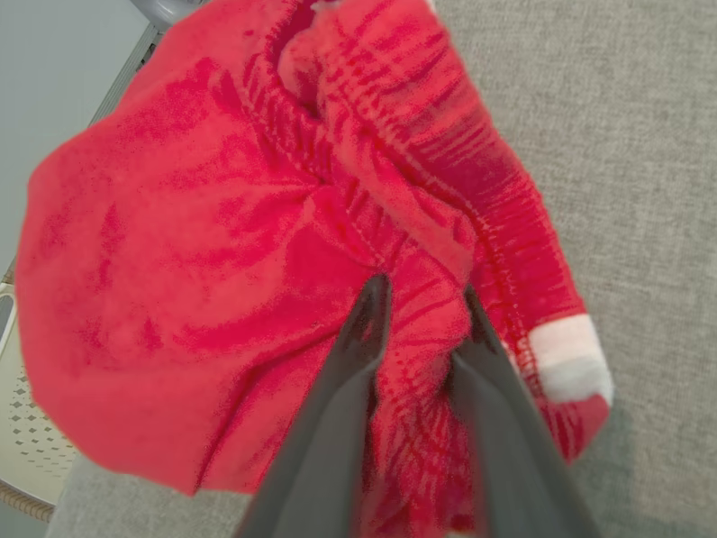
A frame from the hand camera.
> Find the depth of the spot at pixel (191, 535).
Depth: 12.1 cm.
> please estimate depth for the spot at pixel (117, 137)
Estimated at 14.3 cm.
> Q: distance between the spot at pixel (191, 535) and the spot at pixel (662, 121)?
It comes to 16.7 cm.
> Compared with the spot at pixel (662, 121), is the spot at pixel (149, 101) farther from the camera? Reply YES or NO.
YES
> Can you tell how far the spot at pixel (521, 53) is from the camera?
About 13.0 cm.
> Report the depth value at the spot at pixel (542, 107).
The camera is 12.1 cm from the spot at pixel (542, 107).
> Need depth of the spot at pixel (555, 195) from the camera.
Estimated at 11.1 cm.
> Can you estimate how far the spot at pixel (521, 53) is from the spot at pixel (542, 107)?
It comes to 2.2 cm.
